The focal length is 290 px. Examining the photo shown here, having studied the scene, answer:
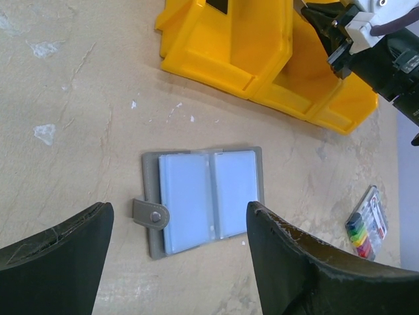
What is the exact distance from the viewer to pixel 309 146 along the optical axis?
0.47 meters

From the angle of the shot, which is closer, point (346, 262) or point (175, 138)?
point (346, 262)

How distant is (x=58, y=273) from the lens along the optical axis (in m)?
0.08

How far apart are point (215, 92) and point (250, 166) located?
9.8cm

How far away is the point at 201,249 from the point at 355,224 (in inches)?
13.40

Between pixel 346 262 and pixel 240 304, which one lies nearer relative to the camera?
pixel 346 262

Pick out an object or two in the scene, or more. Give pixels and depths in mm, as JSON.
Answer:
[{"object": "card holder", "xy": [202, 198], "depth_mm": 306}, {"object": "crayon pack", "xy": [366, 221], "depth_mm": 548}]

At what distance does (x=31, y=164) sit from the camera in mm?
214

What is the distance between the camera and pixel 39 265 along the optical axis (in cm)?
7.3

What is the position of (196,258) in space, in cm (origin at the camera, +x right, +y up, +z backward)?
(-1.5, -10.9, -30.7)

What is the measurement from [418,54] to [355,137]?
327 millimetres

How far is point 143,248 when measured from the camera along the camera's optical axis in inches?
10.59

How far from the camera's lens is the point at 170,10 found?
0.915ft

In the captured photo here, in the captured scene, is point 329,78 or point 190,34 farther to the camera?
point 329,78

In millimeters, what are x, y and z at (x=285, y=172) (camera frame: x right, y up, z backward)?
(110, -22, -423)

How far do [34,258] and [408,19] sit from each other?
0.890ft

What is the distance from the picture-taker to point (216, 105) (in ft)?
1.13

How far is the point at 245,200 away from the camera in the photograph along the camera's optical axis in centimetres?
33.8
